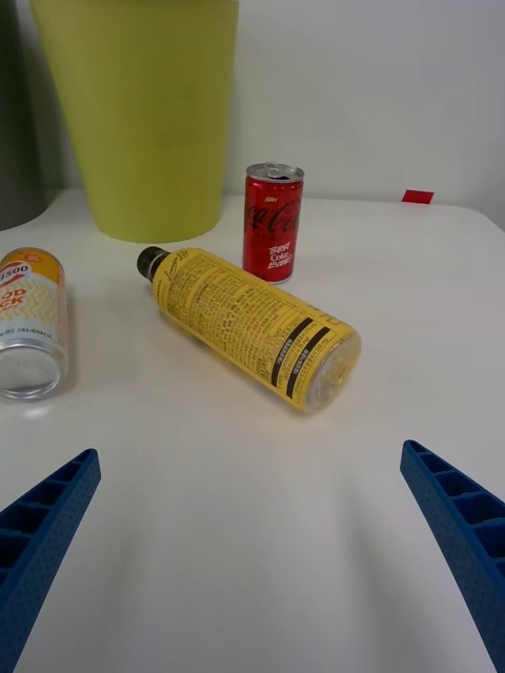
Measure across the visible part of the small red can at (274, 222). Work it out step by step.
Real size ≈ 5.0 cm
Endpoints: (244, 220), (298, 225)
Apparent size = √((298 − 244)² + (225 − 220)²) = 54 px
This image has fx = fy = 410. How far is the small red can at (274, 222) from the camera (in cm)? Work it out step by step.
Depth = focal length × real size / apparent size = 410 × 5.0 / 54 = 38.0 cm
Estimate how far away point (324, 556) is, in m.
0.209
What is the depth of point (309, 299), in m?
0.398
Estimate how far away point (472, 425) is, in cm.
28.3
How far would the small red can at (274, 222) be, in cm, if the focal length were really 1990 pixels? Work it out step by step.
Depth = focal length × real size / apparent size = 1990 × 5.0 / 54 = 184.3 cm
